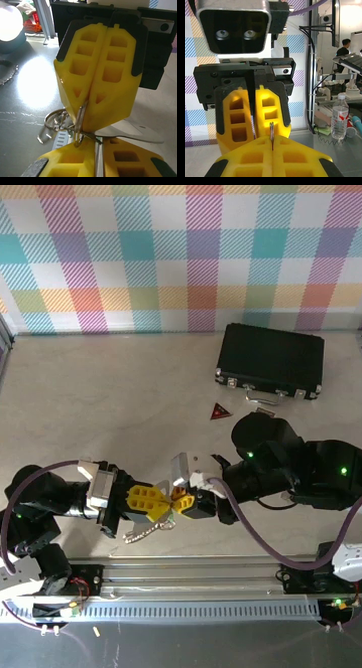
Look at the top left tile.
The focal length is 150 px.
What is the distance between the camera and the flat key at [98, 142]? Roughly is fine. 8 centimetres.
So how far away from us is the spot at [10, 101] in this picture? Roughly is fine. 52 centimetres.
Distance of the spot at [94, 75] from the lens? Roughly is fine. 8 centimetres.
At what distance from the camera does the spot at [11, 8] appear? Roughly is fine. 51 centimetres.
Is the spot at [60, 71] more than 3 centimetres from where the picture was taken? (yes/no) Yes.
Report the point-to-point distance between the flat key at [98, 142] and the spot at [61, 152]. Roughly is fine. 2 centimetres.
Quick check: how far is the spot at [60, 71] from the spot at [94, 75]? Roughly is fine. 2 centimetres.
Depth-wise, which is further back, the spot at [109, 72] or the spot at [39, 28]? The spot at [39, 28].
